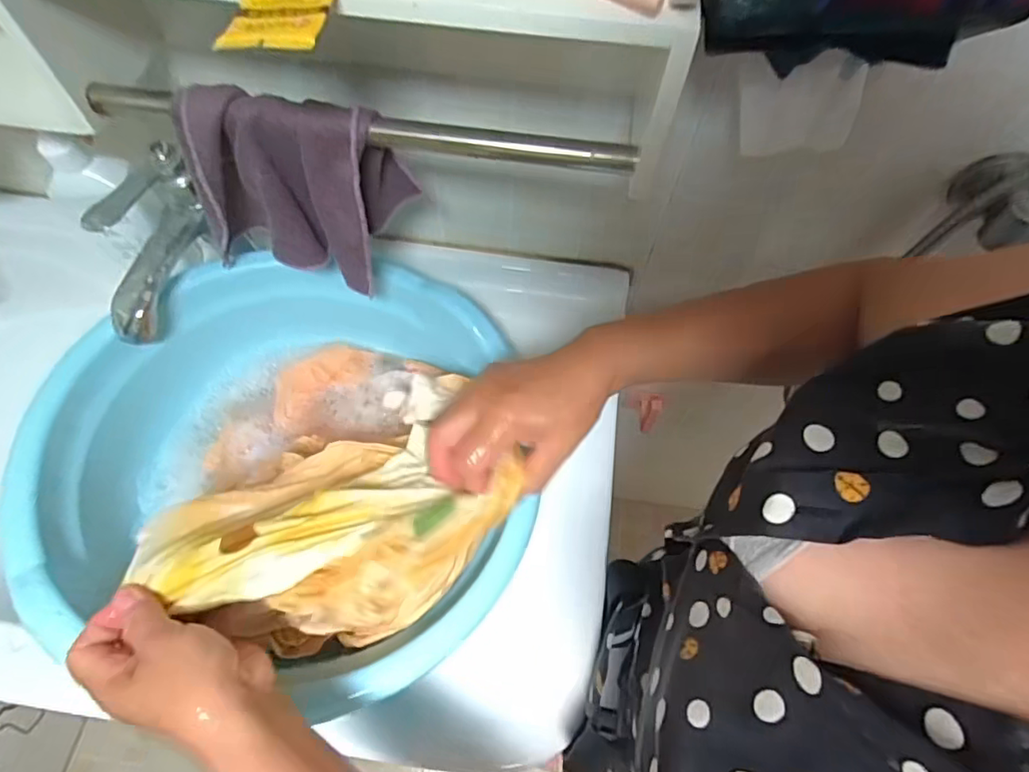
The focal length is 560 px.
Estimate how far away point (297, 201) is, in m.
0.402
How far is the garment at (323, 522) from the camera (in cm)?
39.8
